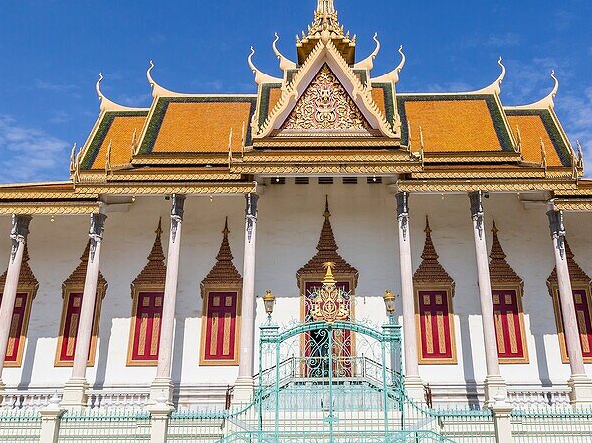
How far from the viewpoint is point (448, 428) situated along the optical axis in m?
10.7

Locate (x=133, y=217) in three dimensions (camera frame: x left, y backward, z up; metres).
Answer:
(4.94, -18.60, 0.17)

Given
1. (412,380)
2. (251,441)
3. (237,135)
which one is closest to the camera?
(251,441)

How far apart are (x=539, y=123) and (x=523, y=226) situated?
447cm

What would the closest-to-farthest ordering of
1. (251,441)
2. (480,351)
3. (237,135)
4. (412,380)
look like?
(251,441), (412,380), (480,351), (237,135)

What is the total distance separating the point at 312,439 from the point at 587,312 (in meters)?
10.8

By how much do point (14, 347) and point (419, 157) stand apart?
12.6 meters

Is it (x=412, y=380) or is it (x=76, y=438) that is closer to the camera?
(x=76, y=438)

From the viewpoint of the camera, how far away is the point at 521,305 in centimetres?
1708

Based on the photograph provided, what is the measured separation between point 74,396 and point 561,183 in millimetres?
13408

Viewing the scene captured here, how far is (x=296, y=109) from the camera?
17.2m

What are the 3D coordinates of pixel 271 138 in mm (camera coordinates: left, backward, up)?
(692, -16770, 2362)

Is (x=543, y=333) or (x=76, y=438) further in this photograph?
(x=543, y=333)

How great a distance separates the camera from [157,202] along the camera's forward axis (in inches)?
727

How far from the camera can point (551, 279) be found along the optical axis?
56.5ft

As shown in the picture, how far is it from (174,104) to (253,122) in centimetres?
336

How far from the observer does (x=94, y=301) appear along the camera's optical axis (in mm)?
16227

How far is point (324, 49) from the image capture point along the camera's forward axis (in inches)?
679

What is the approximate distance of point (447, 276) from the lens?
57.2ft

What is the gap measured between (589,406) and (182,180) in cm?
1138

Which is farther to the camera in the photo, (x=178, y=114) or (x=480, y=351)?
(x=178, y=114)

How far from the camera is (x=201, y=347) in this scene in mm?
17193

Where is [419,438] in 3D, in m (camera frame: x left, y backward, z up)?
(-1.88, -9.23, -3.27)
